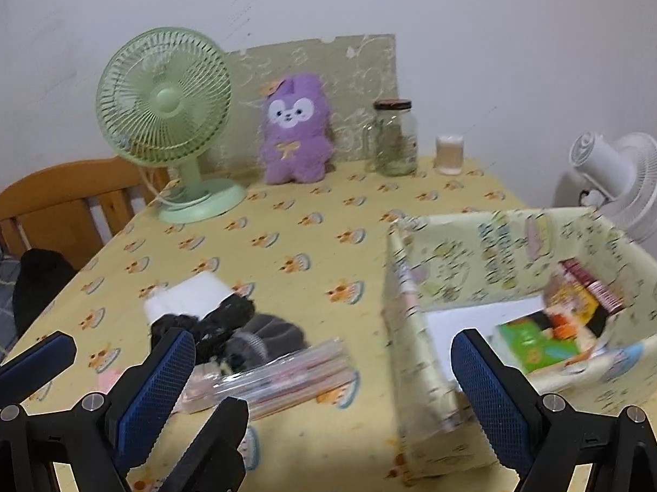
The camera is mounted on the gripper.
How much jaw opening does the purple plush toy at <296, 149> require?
12 centimetres
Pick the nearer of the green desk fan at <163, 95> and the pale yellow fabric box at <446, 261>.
the pale yellow fabric box
